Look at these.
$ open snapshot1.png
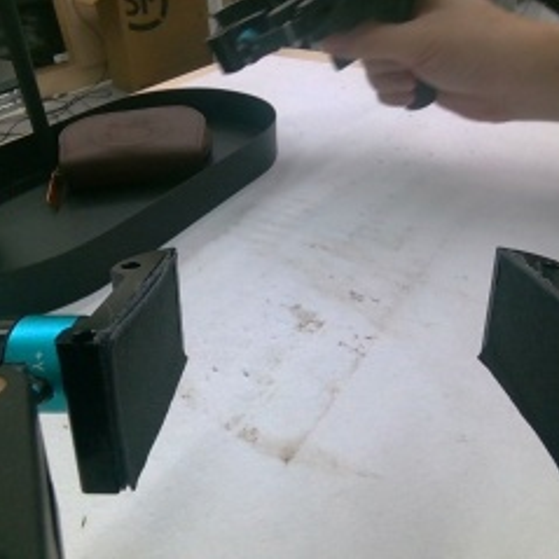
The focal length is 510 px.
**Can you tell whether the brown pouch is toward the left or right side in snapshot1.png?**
left

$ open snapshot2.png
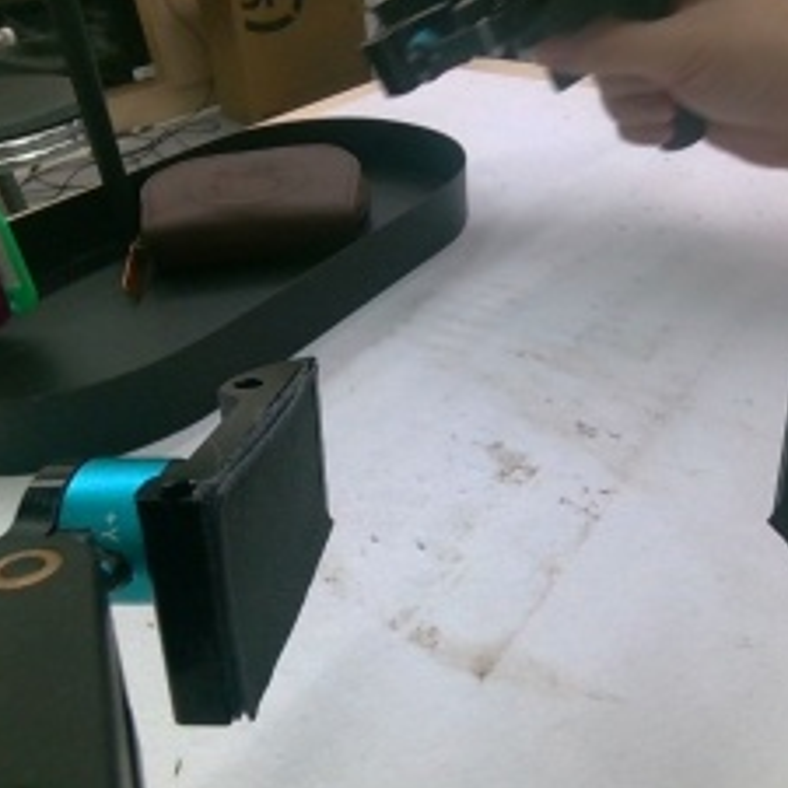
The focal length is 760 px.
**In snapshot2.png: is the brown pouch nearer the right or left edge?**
left

